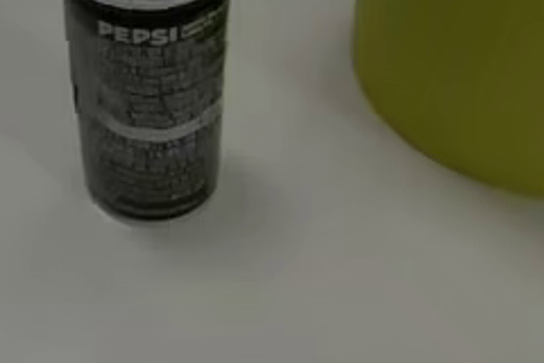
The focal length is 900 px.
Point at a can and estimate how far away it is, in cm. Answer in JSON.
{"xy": [146, 10], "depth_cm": 25.3}
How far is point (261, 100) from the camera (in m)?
0.373
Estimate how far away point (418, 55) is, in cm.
32.9
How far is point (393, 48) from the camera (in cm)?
34.0
